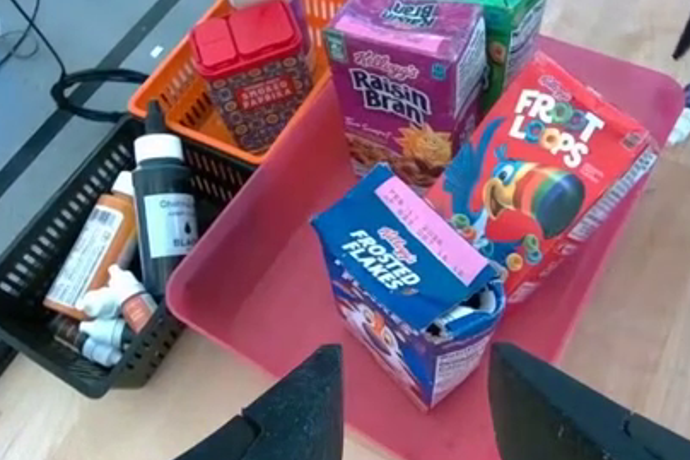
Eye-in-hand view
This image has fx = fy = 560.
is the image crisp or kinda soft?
It's a bit soft, and the fine print on the packaging is hard to read.
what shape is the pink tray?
It's a rectangle with rounded corners.
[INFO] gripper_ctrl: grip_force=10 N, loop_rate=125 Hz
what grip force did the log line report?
10 N
if the hand moves 30 cm straight ahead, does it still fall short of the Raisin Bran carton at <398, 70>
Reply YES or NO.
NO
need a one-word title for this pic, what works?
Groceries
